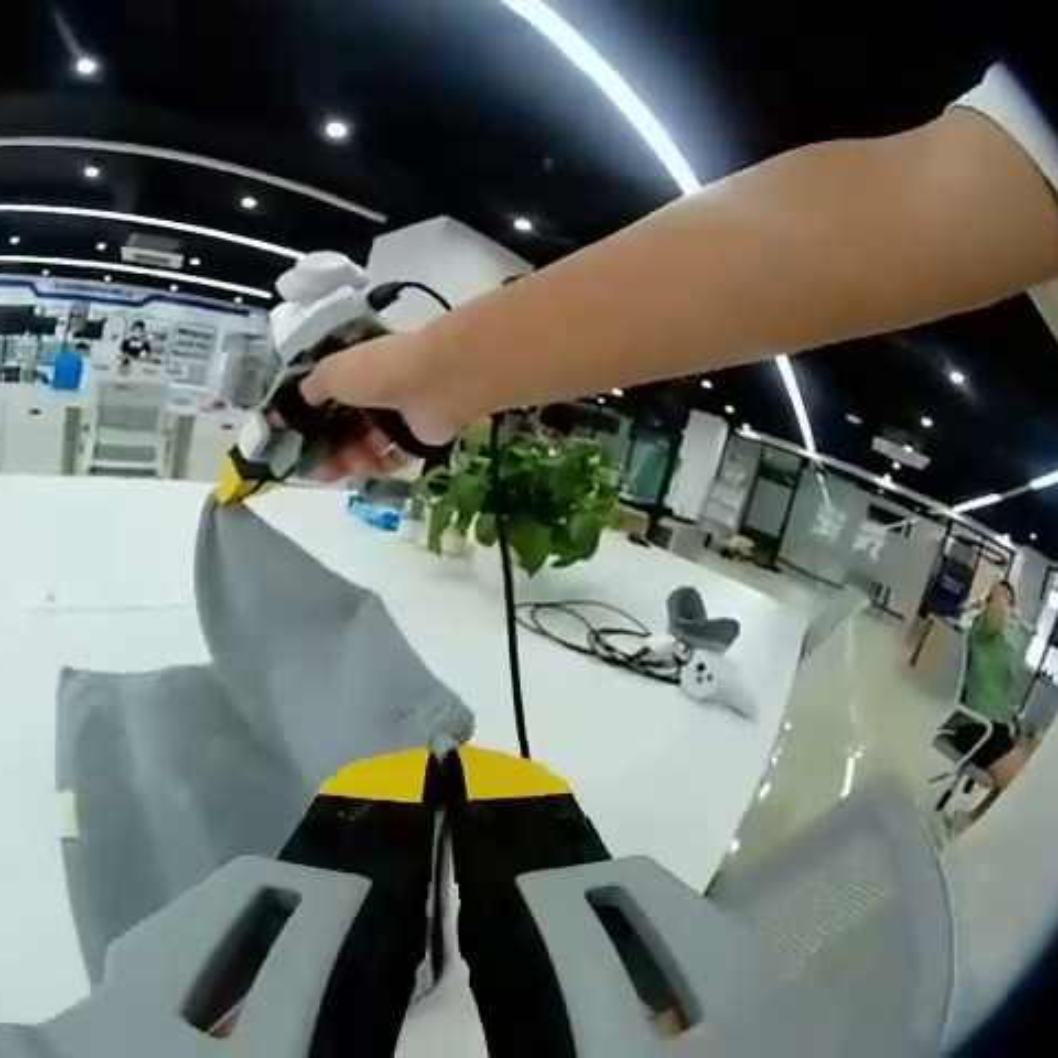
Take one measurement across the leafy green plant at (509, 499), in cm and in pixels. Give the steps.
Actual size ≈ 38.1 cm
Edges: (418, 487), (612, 513)
Size in pixels = √((612 - 418)² + (513 - 487)²) = 196 px
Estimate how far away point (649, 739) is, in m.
0.474
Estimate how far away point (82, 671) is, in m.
0.304
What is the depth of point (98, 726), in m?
0.255
